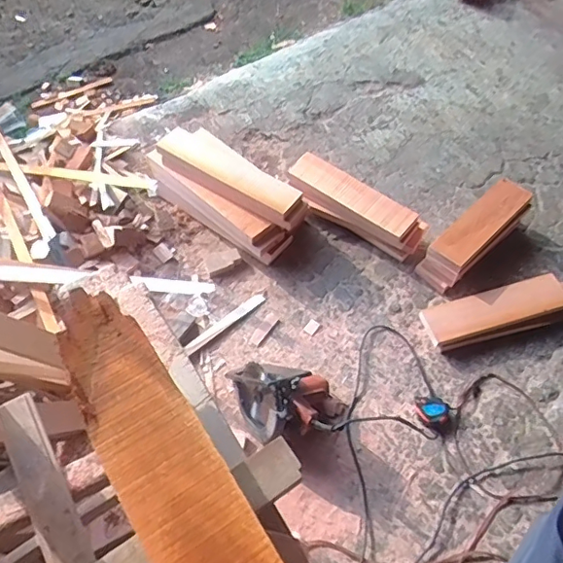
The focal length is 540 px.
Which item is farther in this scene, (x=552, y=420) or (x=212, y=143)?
(x=212, y=143)

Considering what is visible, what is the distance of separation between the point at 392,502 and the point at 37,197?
131.1cm

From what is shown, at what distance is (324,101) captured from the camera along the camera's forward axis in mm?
2047

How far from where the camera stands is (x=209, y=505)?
59.1 centimetres

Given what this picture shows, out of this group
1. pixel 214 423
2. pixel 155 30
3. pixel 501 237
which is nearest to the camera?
pixel 214 423

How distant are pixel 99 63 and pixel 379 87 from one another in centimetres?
116.6

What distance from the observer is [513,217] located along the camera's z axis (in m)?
1.618

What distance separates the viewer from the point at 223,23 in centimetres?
243.5

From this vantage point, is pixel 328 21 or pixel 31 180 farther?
pixel 328 21

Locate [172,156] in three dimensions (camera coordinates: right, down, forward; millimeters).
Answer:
(-327, -377, 1633)

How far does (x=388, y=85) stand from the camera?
2118 mm

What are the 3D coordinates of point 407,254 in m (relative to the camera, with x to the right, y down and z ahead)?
(0.391, -0.084, 1.685)

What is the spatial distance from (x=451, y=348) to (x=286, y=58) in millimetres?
1339

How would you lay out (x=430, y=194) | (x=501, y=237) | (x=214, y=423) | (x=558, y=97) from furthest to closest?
(x=558, y=97), (x=430, y=194), (x=501, y=237), (x=214, y=423)

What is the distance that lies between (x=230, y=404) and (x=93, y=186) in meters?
0.787

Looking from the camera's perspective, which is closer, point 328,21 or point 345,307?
point 345,307

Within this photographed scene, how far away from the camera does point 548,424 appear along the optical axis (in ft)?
4.717

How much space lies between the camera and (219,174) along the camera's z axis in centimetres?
157.4

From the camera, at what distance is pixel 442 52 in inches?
86.83

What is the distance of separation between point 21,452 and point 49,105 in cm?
174.1

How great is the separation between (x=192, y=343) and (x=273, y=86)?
1105 mm

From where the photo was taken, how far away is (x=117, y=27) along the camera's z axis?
7.957 feet

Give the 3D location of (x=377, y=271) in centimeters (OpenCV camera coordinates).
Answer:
(29.9, -3.0, 168.7)
